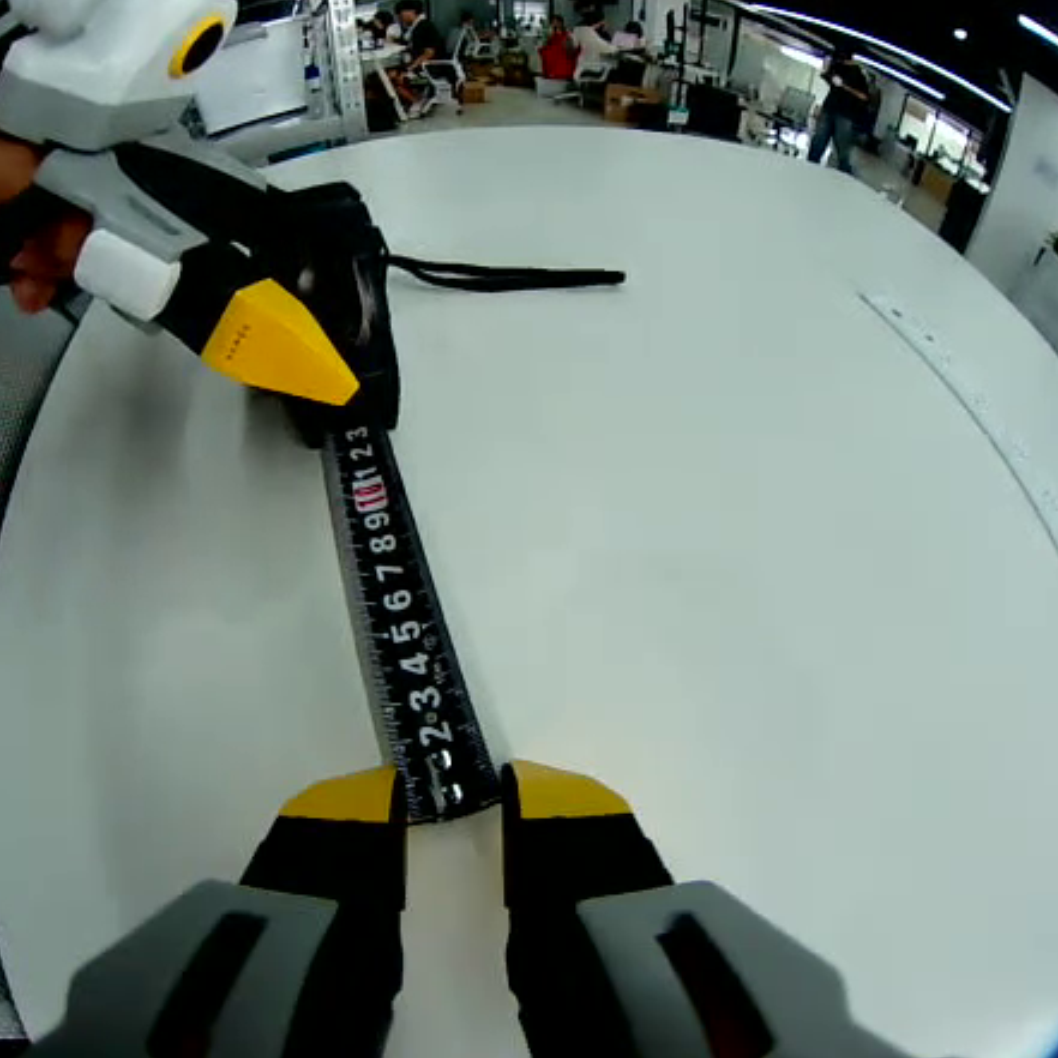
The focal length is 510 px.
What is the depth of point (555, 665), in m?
0.141
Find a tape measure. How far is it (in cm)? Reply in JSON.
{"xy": [421, 704], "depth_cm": 12.1}
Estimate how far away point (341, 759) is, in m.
0.128
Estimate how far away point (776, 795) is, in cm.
11.3
